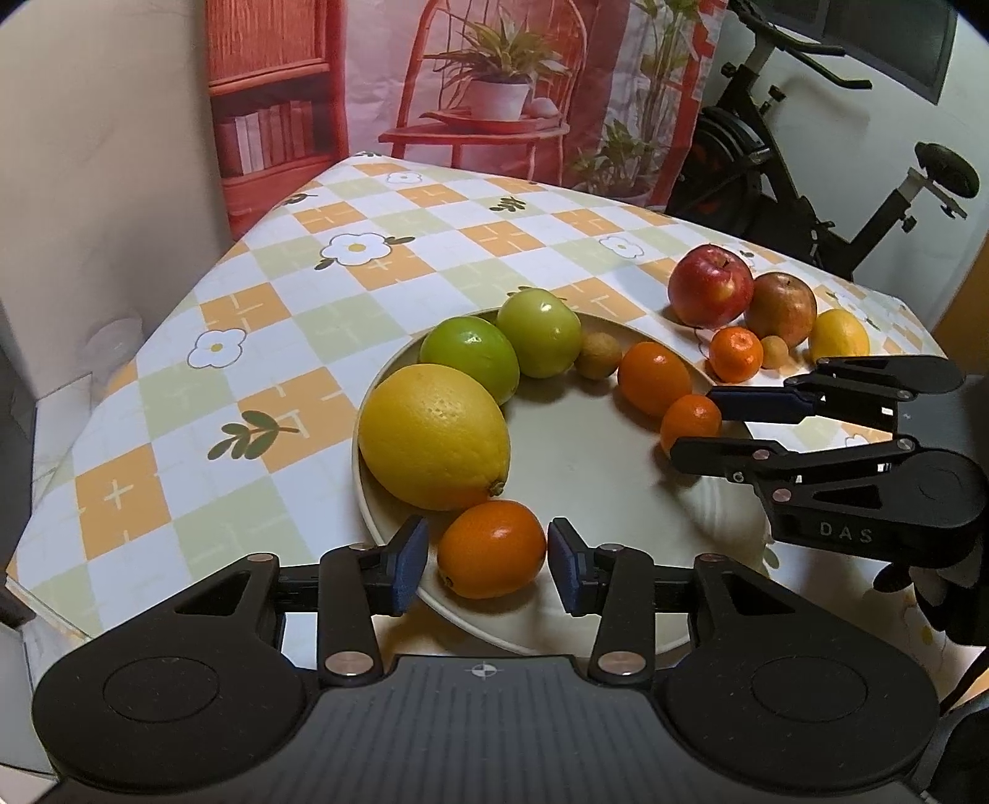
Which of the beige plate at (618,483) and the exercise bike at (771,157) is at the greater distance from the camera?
exercise bike
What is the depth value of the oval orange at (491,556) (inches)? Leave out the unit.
5.5
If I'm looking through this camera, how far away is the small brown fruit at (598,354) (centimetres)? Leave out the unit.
24.0
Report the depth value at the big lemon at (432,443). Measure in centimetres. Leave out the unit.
16.0
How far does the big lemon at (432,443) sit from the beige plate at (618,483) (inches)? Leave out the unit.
4.0
